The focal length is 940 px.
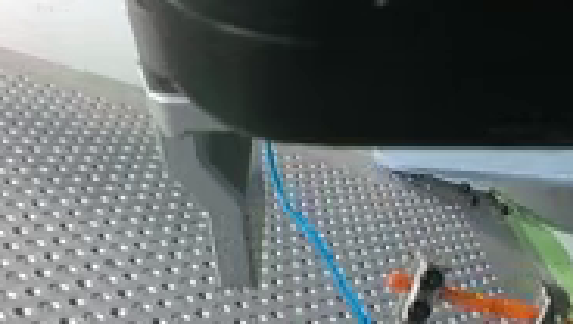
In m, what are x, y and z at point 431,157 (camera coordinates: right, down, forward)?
(0.127, -0.004, 0.826)

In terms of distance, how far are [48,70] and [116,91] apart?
5.7 cm

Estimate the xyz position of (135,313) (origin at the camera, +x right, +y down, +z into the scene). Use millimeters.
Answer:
(-73, 74, 465)

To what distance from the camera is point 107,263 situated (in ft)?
1.668

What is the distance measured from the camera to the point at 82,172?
612 millimetres

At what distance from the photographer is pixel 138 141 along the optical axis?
697 millimetres

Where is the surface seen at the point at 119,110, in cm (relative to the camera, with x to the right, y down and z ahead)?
(-12.9, -4.0, 75.2)

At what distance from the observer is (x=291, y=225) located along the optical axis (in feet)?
2.068

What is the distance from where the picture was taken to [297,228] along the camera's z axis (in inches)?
24.64

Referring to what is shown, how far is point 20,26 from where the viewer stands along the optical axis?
49.25 inches

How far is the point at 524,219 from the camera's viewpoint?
818 mm

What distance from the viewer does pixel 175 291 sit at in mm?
498

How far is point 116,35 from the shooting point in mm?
1261

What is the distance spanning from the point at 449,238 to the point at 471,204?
0.112 m

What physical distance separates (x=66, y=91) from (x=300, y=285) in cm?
30.0
